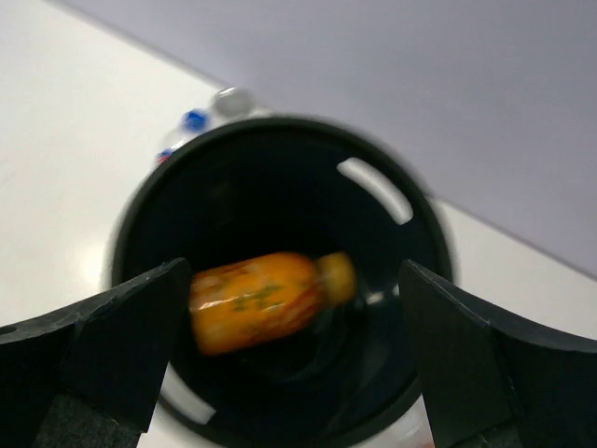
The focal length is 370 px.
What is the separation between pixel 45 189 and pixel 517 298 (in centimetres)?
61.5

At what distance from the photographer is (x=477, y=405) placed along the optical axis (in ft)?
0.26

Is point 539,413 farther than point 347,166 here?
No

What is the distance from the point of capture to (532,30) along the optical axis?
0.864 ft

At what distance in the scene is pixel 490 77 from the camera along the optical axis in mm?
311

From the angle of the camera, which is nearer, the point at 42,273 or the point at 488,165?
the point at 488,165

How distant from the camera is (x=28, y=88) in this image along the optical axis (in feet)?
1.70

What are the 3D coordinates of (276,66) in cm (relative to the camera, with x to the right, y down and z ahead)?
(-3.6, -18.4, 43.5)

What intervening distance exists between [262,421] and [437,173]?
351 millimetres

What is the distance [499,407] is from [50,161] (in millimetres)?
569

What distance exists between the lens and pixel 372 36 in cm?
33.6

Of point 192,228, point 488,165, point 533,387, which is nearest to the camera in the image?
point 533,387

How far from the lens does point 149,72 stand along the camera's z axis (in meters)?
0.54

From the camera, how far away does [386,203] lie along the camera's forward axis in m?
0.26

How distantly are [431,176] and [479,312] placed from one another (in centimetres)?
39.9

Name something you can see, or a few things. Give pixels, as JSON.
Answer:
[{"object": "orange bottle", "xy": [256, 299]}]

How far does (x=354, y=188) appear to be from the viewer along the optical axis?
0.27 m

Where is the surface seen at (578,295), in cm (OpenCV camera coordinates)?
(34.6, 9.4, 46.0)
